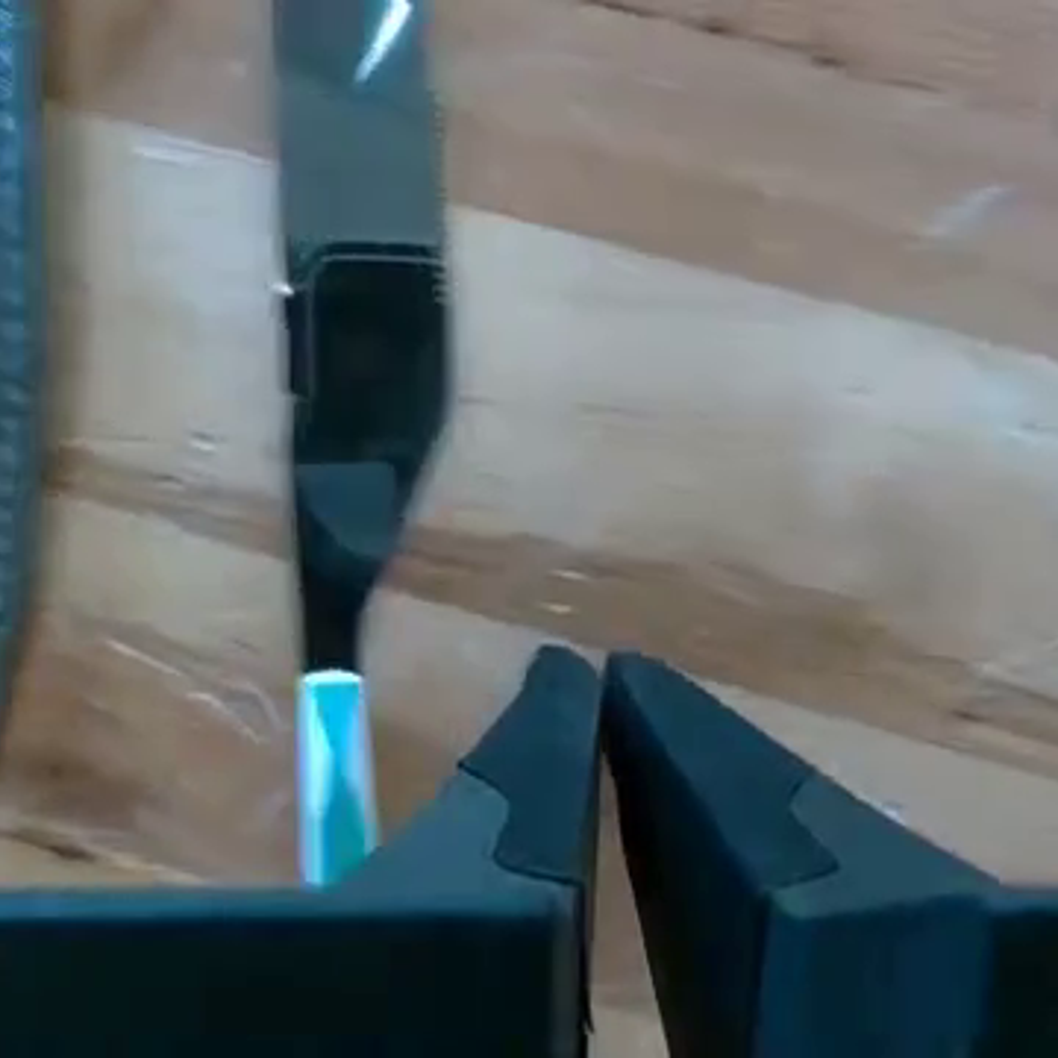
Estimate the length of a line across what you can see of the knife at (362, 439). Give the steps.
Real size ≈ 1.7 cm
Edges: (291, 442), (435, 437)
Size in pixels = √((435 − 291)² + (442 − 437)²) = 144 px
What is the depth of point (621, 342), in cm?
10.4
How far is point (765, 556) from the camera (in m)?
0.106
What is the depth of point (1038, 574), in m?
0.103
